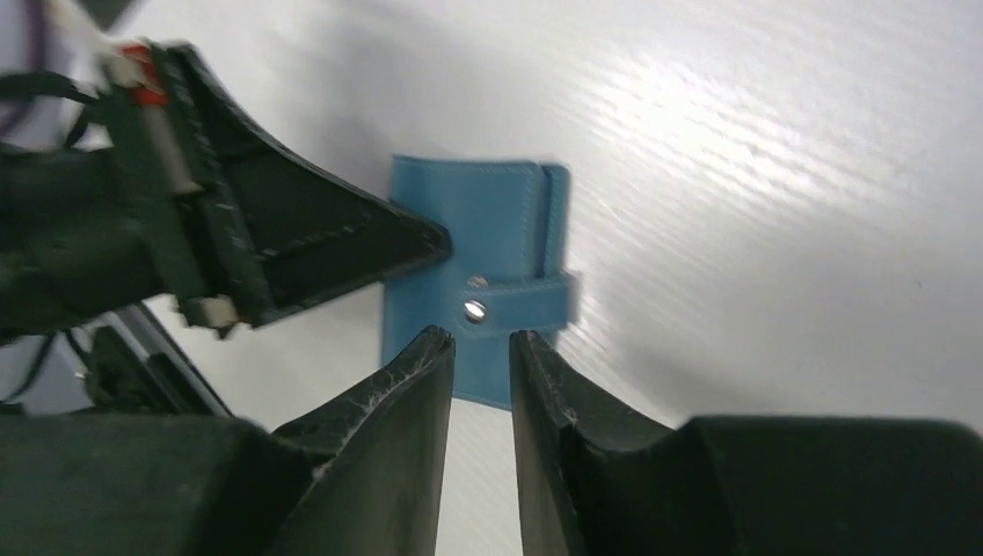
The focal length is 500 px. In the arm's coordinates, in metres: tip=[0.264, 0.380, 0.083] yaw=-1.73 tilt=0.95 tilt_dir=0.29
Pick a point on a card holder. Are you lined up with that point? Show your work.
Card holder: at (474, 220)
Where the gripper would land if lowered straight down: (560, 315)
Error right in the picture: about -0.036 m
Error up in the picture: about 0.038 m
Picture right, in the arm's axes = (cos(yaw), sin(yaw)) = (cos(-1.73), sin(-1.73)) = (-0.159, -0.987)
Picture up, in the arm's axes = (-sin(yaw), cos(yaw)) = (0.987, -0.159)
Move = error right * picture right + error up * picture up = -0.036 * (-0.159, -0.987) + 0.038 * (0.987, -0.159) = (0.043, 0.029) m
New position = tip + move = (0.264, 0.380) + (0.043, 0.029) = (0.307, 0.409) m
Distance to move = sqrt(0.043^2 + 0.029^2) = 0.052 m
Lined up (within 0.02 m)? 0.052 >= 0.02, so no
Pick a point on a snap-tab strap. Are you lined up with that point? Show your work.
Snap-tab strap: at (510, 305)
Where the gripper would land if lowered straight down: (560, 315)
Error right in the picture: about -0.017 m
Error up in the picture: about 0.003 m
Picture right, in the arm's axes = (cos(yaw), sin(yaw)) = (cos(-1.73), sin(-1.73)) = (-0.159, -0.987)
Picture up, in the arm's axes = (-sin(yaw), cos(yaw)) = (0.987, -0.159)
Move = error right * picture right + error up * picture up = -0.017 * (-0.159, -0.987) + 0.003 * (0.987, -0.159) = (0.006, 0.016) m
New position = tip + move = (0.264, 0.380) + (0.006, 0.016) = (0.270, 0.396) m
Distance to move = sqrt(0.006^2 + 0.016^2) = 0.017 m
Lined up (within 0.02 m)? 0.017 < 0.02, so yes
